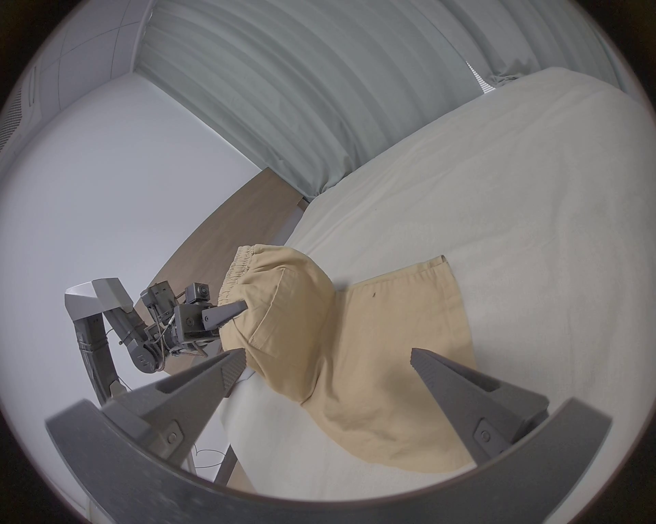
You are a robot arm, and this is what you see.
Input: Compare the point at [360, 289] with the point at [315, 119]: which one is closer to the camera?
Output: point at [360, 289]
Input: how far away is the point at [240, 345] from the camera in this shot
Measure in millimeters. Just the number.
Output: 190
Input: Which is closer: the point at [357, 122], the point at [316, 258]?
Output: point at [316, 258]
